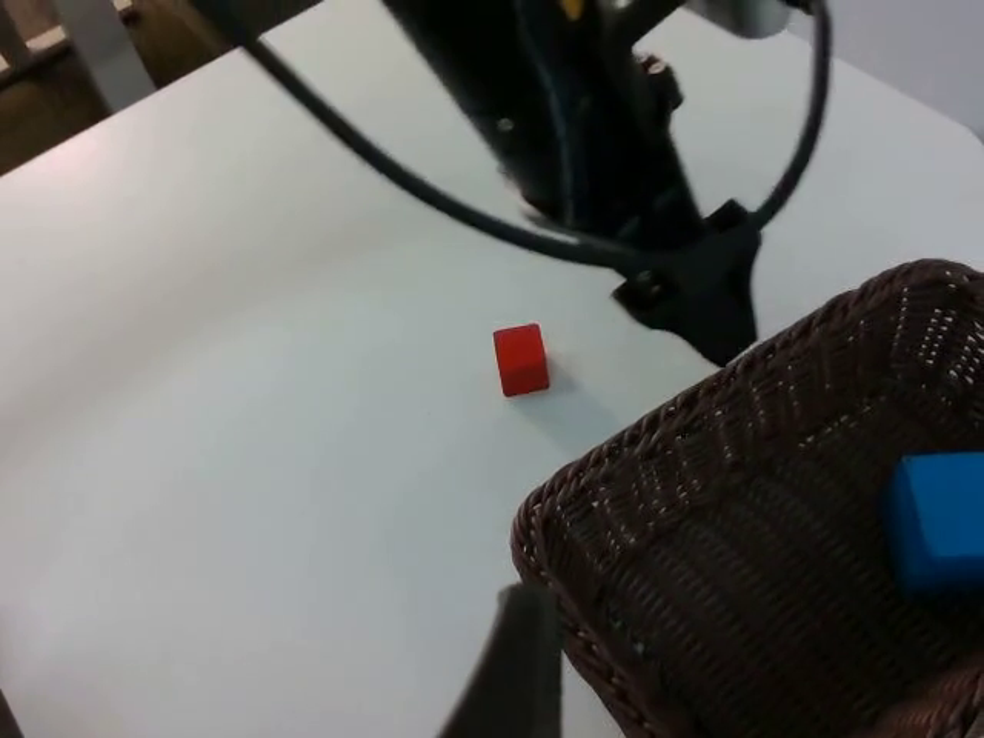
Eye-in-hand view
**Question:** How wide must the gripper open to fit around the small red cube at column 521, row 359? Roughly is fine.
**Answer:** 3 centimeters

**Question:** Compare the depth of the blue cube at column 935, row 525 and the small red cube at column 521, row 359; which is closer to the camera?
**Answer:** the blue cube

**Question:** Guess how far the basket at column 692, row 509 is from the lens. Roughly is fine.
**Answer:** 49 centimeters

